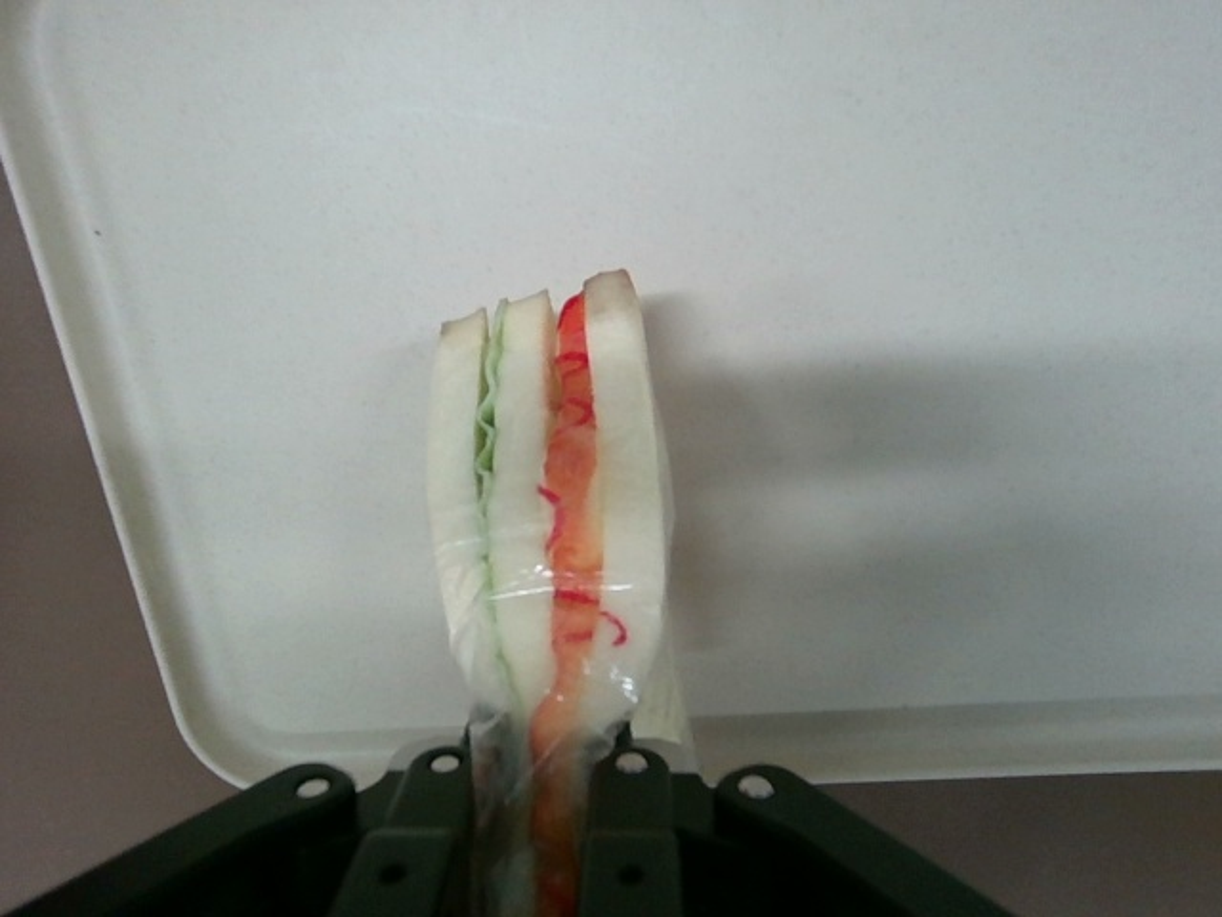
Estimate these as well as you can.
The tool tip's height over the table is 73 mm.
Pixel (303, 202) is 0 mm above the table.
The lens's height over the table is 215 mm.
